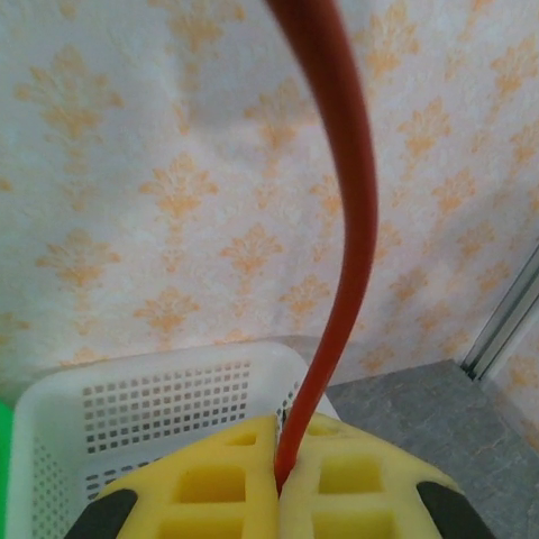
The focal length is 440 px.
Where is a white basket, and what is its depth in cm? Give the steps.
Pixel: (94, 421)
Edge pixels: (9, 483), (256, 342)
Size in pixels = √((256 - 9)² + (483 - 342)²) = 284 px
True size ≈ 24.1 cm
Distance from the camera = focal length × true size / size in pixels = 440 × 24.1 / 284 = 37.3 cm
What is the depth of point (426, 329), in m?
0.604
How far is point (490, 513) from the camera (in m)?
0.486
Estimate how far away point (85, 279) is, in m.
0.351
